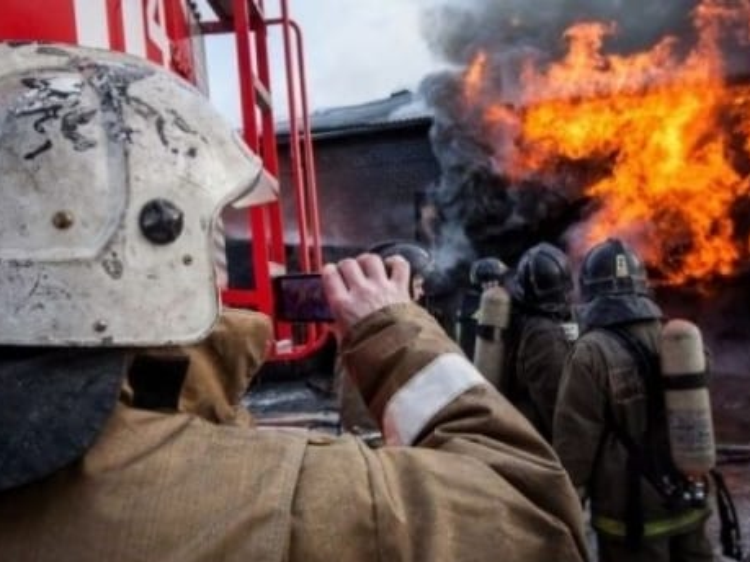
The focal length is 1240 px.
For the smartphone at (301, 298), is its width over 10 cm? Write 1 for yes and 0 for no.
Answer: 0
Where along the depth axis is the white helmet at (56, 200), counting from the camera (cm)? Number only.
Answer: 103.9
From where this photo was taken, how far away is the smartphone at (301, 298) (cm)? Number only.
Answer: 127.1
